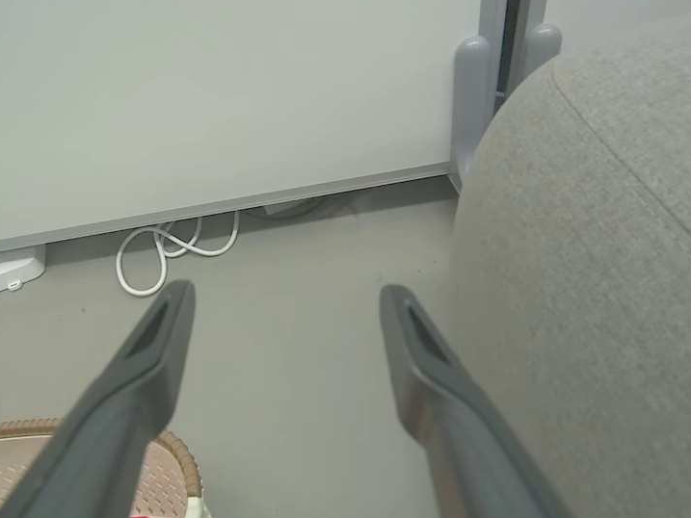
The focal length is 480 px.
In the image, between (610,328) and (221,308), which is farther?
(221,308)

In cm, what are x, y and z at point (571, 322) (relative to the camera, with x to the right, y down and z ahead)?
(9.6, 2.7, 21.2)

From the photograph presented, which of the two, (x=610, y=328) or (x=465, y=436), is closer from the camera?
(x=465, y=436)

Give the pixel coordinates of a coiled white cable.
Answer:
(170, 252)

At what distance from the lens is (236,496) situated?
17.61 inches

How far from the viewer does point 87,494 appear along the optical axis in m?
0.06

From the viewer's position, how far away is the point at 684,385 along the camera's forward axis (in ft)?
0.52

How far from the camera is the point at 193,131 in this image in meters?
0.59

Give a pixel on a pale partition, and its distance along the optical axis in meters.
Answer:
(112,74), 0.525 meters

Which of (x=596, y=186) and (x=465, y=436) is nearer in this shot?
(x=465, y=436)

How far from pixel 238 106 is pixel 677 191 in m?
0.49

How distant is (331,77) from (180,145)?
0.21 m

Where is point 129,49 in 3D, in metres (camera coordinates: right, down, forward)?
(-0.243, -0.238, 0.510)

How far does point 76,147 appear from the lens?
579mm

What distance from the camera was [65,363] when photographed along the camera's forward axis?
1.904 feet

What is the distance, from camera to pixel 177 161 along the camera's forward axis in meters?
0.61

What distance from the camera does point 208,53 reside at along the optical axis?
1.734 feet

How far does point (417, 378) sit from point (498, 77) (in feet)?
2.00

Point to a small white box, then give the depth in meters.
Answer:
(13, 269), 0.687 meters

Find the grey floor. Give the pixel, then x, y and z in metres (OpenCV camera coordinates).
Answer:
(295, 392), at (-0.057, 0.150, 0.526)

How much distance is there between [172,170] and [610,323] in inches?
22.38
